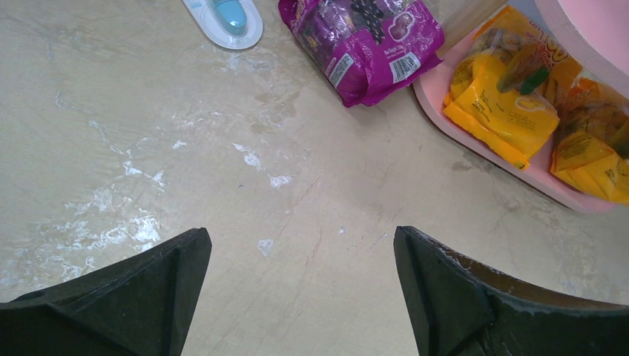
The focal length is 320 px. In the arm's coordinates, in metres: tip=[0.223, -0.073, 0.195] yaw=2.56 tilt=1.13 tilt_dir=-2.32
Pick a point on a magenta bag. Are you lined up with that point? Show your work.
Magenta bag: pixel (372, 40)
Going straight down, the gripper lands at: (249, 253)
Error right in the image ≈ 0.104 m
Error up in the image ≈ 0.215 m
Image right, in the arm's axes = (cos(yaw), sin(yaw)) = (cos(2.56), sin(2.56)) = (-0.836, 0.549)
Image up, in the arm's axes = (-sin(yaw), cos(yaw)) = (-0.549, -0.836)
Move = error right × image right + error up × image up = 0.104 × (-0.836, 0.549) + 0.215 × (-0.549, -0.836) = (-0.205, -0.123) m
New position = tip + move = (0.223, -0.073) + (-0.205, -0.123) = (0.018, -0.196) m
Distance to move = √((-0.205)² + (-0.123)²) = 0.239 m
Lined up (within 0.02 m)? 0.239 ≥ 0.02, so no
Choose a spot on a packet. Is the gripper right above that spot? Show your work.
Packet: pixel (509, 119)
Going straight down, the gripper lands at: (249, 253)
Error right in the image ≈ 0.286 m
Error up in the image ≈ 0.155 m
Image right, in the arm's axes = (cos(yaw), sin(yaw)) = (cos(2.56), sin(2.56)) = (-0.836, 0.549)
Image up, in the arm's axes = (-sin(yaw), cos(yaw)) = (-0.549, -0.836)
Move = error right × image right + error up × image up = 0.286 × (-0.836, 0.549) + 0.155 × (-0.549, -0.836) = (-0.324, 0.027) m
New position = tip + move = (0.223, -0.073) + (-0.324, 0.027) = (-0.101, -0.046) m
Distance to move = √((-0.324)² + 0.027²) = 0.325 m
Lined up (within 0.02 m)? 0.325 ≥ 0.02, so no
